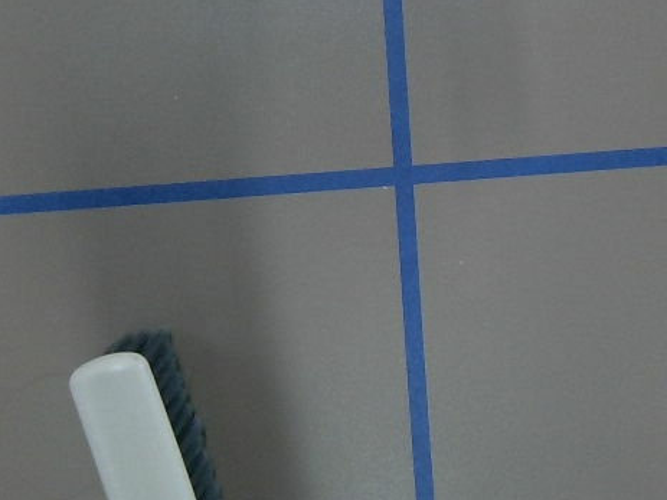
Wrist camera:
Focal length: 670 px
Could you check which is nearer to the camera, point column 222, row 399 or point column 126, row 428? point column 126, row 428
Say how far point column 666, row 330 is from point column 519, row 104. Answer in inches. 5.8 inches
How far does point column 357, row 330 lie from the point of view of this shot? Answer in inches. 14.2 inches
